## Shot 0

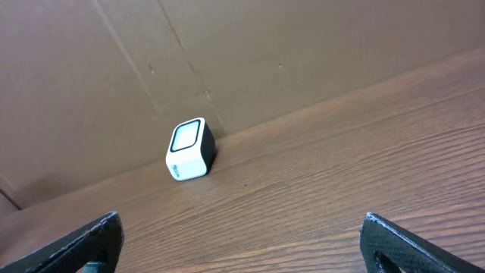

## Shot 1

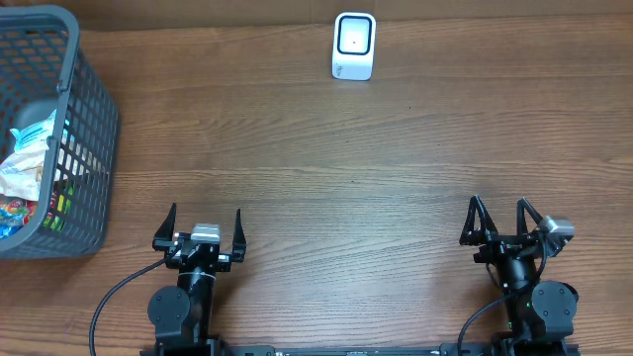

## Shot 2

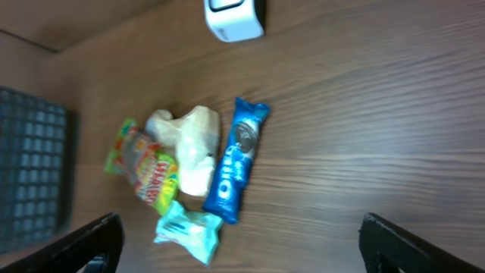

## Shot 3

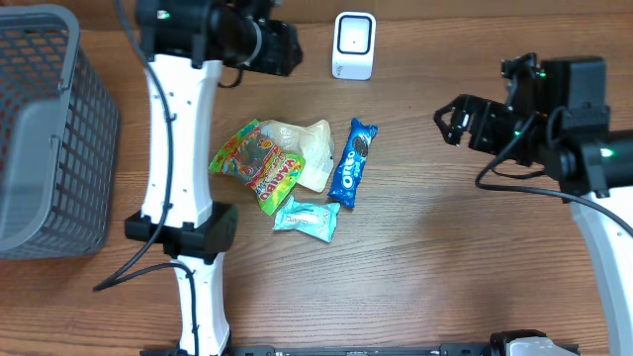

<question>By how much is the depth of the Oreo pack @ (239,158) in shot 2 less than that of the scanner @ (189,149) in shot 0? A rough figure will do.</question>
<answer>0.14m</answer>
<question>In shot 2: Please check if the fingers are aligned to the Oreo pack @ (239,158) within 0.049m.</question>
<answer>no</answer>
